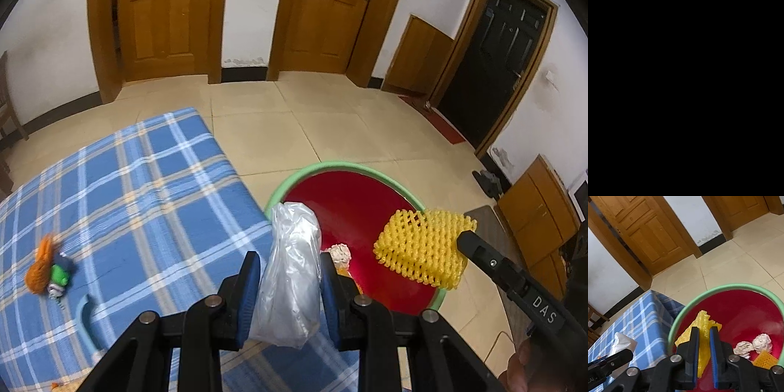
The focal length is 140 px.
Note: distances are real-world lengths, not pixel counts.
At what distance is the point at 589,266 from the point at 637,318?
6.422 ft

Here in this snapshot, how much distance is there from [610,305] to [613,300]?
0.15m

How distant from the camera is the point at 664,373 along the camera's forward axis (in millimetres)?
66

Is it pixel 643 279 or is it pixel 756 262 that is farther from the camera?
pixel 643 279

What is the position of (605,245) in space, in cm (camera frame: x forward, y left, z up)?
(162.0, 109.2, 62.9)

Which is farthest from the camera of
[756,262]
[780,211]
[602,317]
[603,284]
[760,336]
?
[602,317]

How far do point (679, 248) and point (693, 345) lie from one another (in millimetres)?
1991

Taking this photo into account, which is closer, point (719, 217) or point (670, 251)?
point (719, 217)

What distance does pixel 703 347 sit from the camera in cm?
11.8

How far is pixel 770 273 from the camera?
36.70 inches

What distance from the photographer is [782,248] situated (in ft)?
3.34

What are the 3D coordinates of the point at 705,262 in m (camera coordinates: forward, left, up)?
(1.631, -0.219, 0.373)

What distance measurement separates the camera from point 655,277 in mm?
2211

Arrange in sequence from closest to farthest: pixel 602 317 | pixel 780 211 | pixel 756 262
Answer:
pixel 756 262 → pixel 780 211 → pixel 602 317

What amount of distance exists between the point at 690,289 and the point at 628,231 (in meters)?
1.32

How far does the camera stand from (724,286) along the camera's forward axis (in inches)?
11.74

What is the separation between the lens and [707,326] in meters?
0.12

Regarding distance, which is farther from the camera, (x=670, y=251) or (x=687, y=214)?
(x=670, y=251)

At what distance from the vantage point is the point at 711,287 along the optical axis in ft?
4.09

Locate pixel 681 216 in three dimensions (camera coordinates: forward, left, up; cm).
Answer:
(149.1, 6.8, 89.9)

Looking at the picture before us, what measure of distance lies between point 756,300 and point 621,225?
2.12 m

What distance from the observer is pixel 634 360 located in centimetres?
27.8

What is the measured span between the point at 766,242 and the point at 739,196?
2.889 feet
